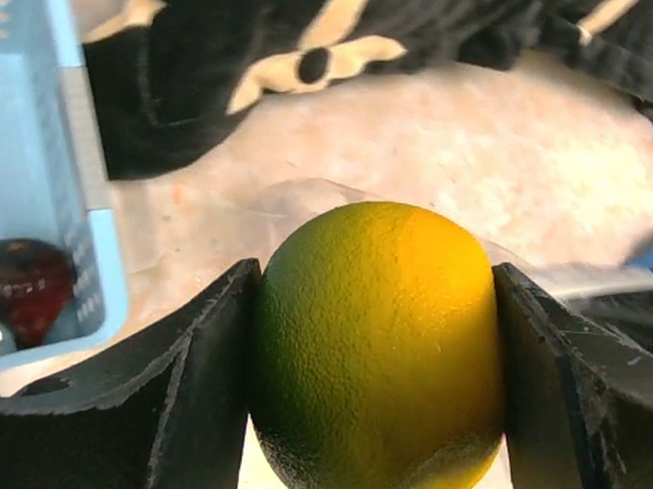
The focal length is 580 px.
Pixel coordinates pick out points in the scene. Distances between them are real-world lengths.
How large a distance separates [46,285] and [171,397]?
0.830ft

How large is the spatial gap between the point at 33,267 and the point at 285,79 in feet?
0.650

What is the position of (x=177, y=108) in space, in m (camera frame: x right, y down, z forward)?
(-0.087, -0.080, 0.343)

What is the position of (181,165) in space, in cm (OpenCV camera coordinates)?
(-9.0, -5.0, 36.8)

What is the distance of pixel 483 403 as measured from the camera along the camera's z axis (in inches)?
4.57

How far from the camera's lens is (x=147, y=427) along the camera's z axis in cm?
7.8

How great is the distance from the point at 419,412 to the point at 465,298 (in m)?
0.025

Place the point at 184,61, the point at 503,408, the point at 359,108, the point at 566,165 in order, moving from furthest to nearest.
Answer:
1. the point at 566,165
2. the point at 359,108
3. the point at 184,61
4. the point at 503,408

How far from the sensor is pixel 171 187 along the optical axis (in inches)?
15.75

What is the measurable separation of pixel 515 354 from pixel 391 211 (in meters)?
0.041

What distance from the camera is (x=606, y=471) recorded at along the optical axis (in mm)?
72

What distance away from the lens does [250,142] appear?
43.6 cm

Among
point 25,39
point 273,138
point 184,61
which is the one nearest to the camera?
point 184,61

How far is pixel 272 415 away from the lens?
122 mm

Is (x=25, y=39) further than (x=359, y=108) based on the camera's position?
No

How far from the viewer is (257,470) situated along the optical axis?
0.376 metres

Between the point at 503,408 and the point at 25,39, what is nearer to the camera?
the point at 503,408

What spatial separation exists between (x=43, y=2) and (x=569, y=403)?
33.3 cm

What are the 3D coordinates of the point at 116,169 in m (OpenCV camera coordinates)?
(-0.124, -0.045, 0.352)

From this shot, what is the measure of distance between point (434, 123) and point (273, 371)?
44.3 cm

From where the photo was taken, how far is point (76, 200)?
1.027 feet

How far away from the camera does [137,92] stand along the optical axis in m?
0.334

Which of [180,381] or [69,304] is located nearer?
[180,381]
